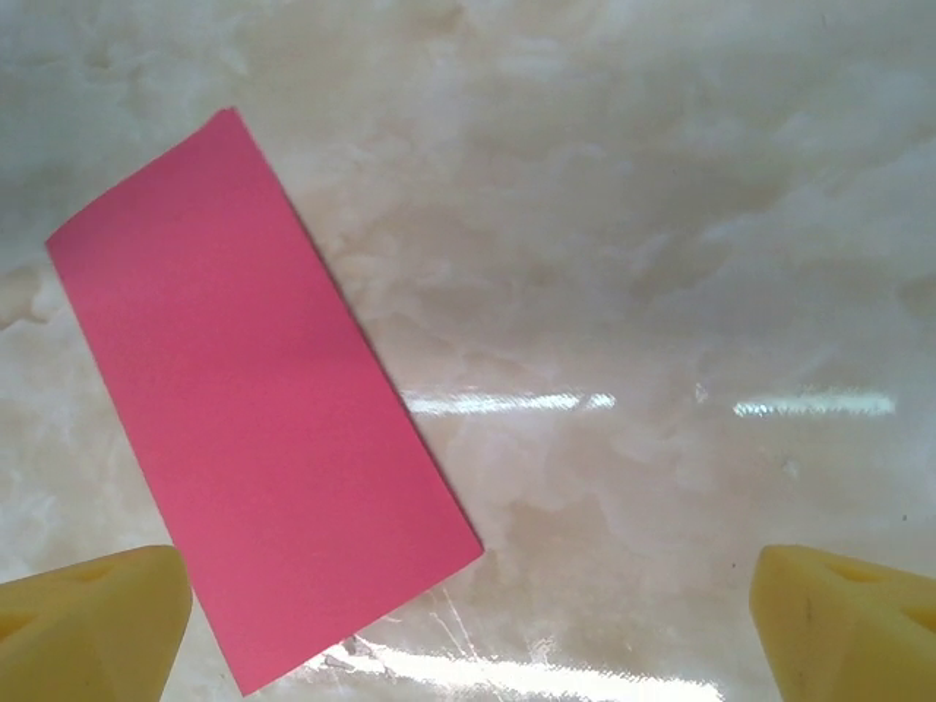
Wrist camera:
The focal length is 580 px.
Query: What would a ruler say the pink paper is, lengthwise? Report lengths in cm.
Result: 19.5 cm
